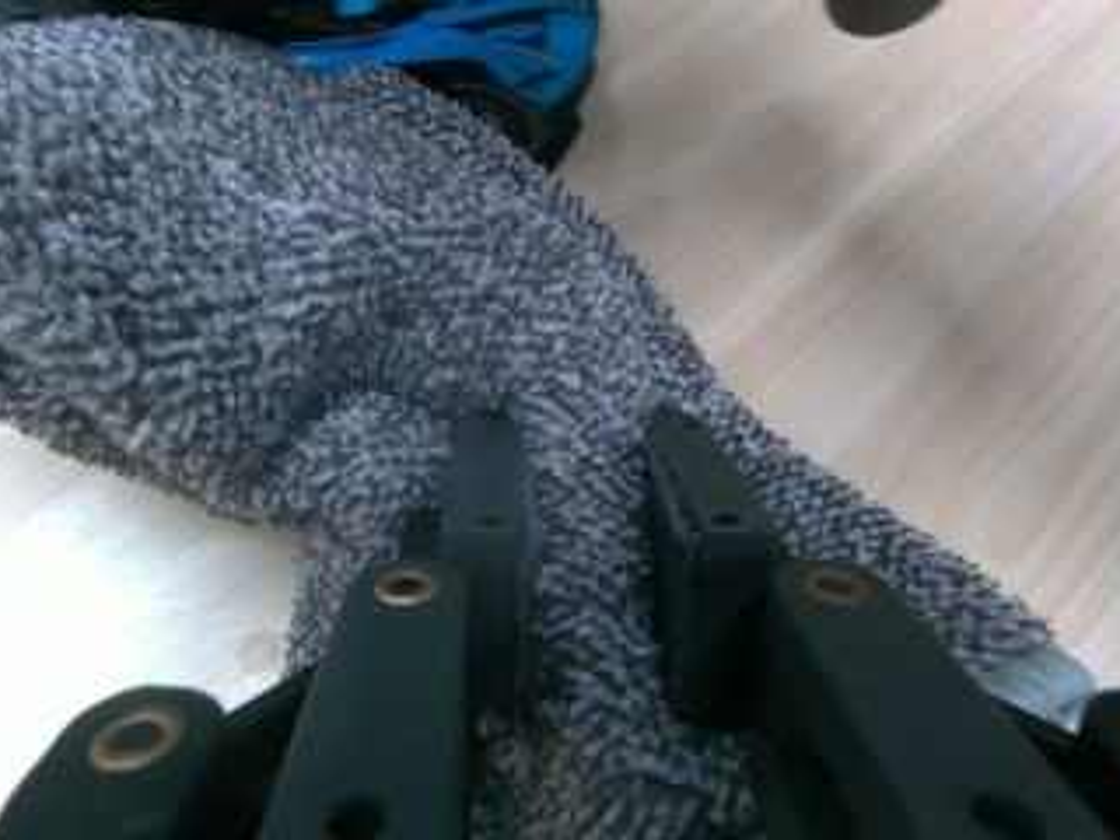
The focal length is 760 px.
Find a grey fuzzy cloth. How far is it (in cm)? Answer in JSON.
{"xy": [194, 299], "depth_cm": 8.2}
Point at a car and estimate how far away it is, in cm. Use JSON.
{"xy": [460, 43], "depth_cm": 13.2}
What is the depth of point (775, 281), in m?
0.161
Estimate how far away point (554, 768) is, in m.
0.079
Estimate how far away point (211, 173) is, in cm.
8.6
